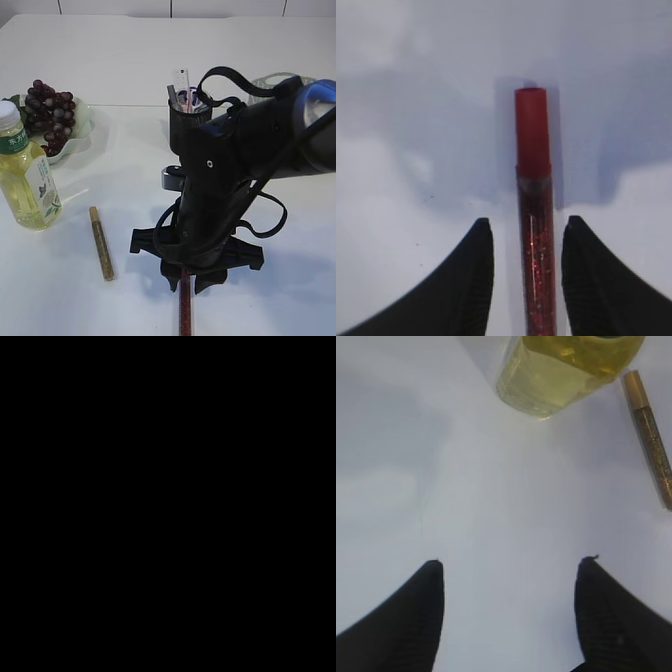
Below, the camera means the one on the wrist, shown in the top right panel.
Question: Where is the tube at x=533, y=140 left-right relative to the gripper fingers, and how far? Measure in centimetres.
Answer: 0.4 centimetres to the right

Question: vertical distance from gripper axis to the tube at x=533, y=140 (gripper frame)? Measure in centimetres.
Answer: 2.6 centimetres up

